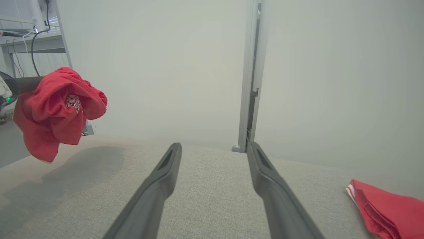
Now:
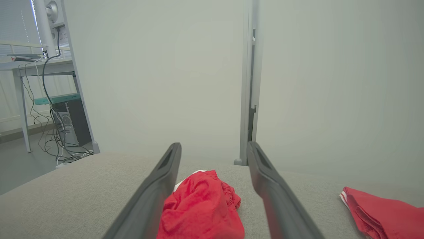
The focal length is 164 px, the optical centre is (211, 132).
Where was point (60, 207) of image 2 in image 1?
[37, 193]
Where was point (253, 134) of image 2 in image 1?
[254, 118]
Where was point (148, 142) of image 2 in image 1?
[143, 125]
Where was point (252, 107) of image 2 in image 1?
[254, 89]
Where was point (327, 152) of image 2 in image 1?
[330, 141]
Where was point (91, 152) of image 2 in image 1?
[86, 134]
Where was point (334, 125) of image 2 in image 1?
[341, 113]
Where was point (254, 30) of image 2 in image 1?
[260, 0]
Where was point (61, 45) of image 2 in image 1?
[50, 20]
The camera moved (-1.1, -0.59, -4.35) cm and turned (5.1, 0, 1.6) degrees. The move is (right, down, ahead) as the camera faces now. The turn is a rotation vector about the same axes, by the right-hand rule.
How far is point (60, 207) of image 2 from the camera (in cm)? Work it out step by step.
Same point in image 1: (37, 193)
Lens distortion: too large to triangulate
Estimated depth ≈ 31.8 cm
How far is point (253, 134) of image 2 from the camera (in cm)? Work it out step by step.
Same point in image 1: (254, 118)
Lens distortion: small
Without the rotation = (254, 118) rotated by (-5.1, 0, -1.6) degrees = (254, 131)
Disparity in y = 131 - 134 = -3 px, too small to triangulate
Estimated depth ≈ 74.9 cm
